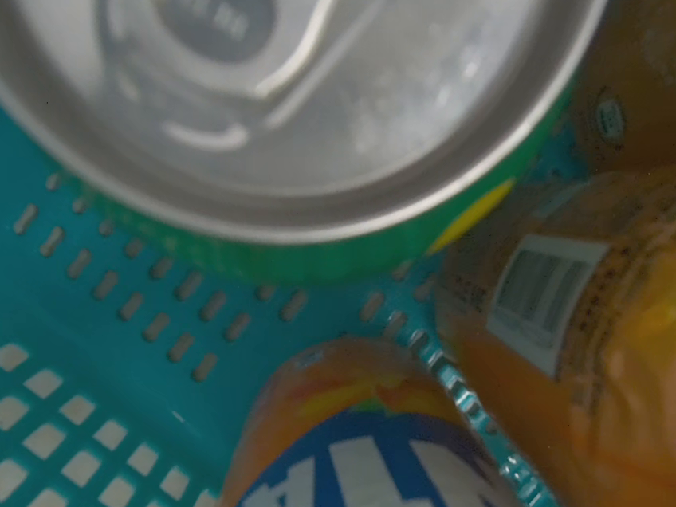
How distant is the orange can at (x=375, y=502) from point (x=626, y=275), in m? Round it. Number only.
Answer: 0.05
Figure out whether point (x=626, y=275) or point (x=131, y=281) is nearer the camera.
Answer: point (x=626, y=275)
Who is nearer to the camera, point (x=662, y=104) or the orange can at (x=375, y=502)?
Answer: orange can at (x=375, y=502)
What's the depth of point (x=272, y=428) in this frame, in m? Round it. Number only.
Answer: 0.10
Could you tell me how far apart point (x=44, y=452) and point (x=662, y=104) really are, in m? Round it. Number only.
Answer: 0.16
